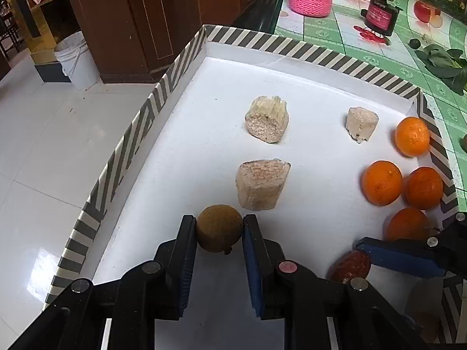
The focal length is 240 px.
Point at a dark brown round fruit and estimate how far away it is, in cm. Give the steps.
Location: (218, 223)
Edges: (217, 252), (220, 205)
Size in pixels = sqrt((220 - 217)^2 + (252 - 205)^2) = 47 px
Physical size ≈ 2.3 cm
Distance = focal length * physical size / size in pixels = 240 * 2.3 / 47 = 11.7 cm
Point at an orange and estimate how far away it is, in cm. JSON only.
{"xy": [381, 181], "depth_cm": 12.5}
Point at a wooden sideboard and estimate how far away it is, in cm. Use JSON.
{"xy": [136, 19], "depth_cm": 107.1}
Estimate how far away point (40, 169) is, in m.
1.118
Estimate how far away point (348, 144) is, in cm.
16.5
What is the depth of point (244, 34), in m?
0.189
